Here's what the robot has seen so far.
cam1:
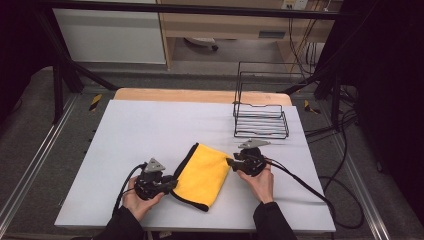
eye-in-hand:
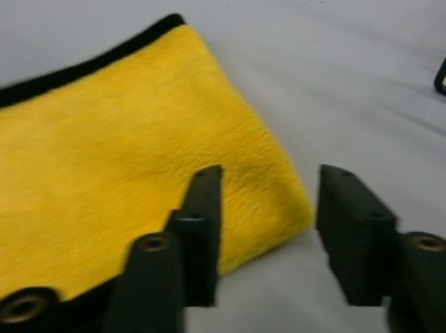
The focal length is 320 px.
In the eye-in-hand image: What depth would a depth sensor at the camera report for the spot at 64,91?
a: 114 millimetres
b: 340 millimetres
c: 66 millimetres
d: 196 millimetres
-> d
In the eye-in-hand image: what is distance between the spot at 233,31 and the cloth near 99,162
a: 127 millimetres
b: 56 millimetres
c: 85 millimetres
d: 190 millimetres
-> a
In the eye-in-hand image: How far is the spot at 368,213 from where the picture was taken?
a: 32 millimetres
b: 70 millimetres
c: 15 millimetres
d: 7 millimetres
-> b
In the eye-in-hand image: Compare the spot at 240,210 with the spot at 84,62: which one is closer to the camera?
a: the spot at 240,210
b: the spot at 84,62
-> a
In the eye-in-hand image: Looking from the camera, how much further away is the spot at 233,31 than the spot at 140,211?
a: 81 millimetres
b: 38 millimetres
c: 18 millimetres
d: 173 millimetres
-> a
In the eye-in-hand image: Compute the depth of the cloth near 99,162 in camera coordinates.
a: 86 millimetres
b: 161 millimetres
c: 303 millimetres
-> b
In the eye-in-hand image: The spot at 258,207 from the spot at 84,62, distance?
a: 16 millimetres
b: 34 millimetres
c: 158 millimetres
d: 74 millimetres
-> c
